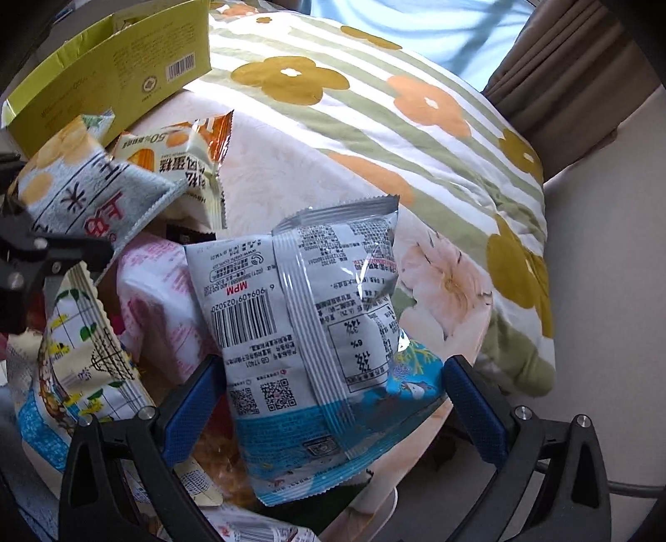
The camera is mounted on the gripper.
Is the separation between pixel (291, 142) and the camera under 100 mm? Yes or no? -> no
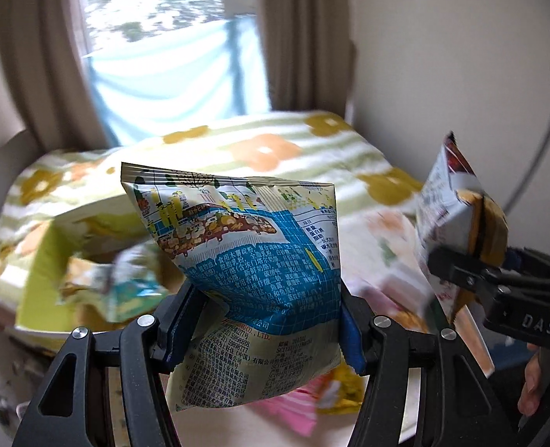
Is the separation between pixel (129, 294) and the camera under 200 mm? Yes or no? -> no
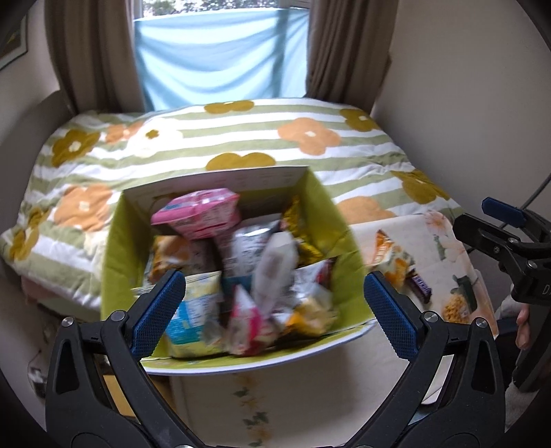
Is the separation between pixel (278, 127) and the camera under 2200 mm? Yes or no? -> yes
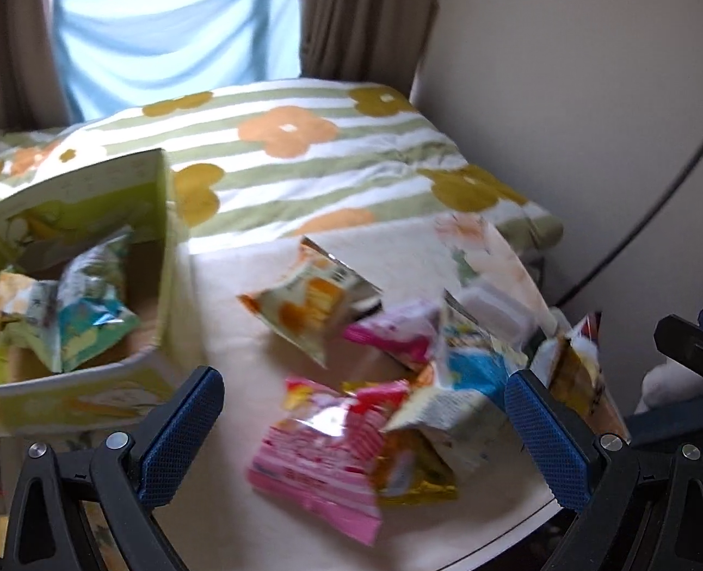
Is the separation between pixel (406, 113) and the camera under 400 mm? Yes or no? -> no
